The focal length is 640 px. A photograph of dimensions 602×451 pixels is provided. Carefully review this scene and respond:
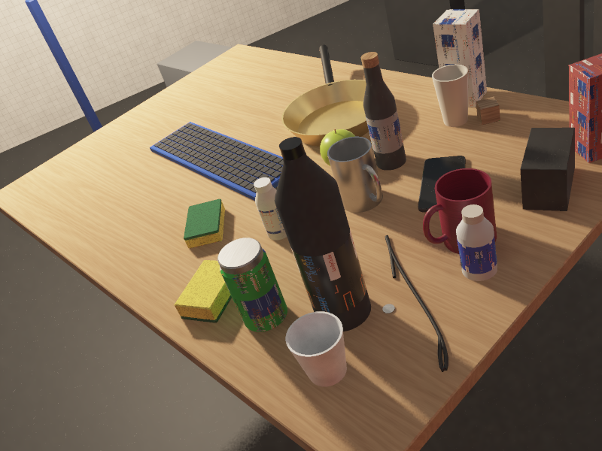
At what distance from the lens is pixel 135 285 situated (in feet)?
3.904

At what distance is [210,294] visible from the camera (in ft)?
3.473

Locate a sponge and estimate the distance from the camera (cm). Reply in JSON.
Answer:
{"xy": [204, 295], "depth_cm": 106.1}

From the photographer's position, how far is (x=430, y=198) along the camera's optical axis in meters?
1.147

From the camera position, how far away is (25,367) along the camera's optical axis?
2288 mm

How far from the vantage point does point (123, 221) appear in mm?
1375

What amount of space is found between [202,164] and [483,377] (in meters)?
0.964

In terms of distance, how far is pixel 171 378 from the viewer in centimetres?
206.1

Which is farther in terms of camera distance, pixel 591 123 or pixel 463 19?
pixel 463 19

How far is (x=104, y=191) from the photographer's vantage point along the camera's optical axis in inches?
59.12

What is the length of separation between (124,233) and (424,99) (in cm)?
72.0

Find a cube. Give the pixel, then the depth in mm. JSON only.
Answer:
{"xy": [487, 110], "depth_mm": 1283}

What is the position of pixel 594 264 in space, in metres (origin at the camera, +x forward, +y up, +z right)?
(1.969, -0.121, 0.900)

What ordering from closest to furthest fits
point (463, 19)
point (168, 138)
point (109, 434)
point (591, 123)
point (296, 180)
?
1. point (296, 180)
2. point (591, 123)
3. point (463, 19)
4. point (168, 138)
5. point (109, 434)

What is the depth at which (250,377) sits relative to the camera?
94.3cm

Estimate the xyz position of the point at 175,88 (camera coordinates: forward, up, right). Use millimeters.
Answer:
(1873, 401, -366)

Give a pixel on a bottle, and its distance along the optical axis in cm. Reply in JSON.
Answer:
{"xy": [269, 209], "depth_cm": 114.0}

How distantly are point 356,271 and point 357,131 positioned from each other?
520mm

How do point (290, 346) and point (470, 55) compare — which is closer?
point (290, 346)

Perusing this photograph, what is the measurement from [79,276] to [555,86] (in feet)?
6.879
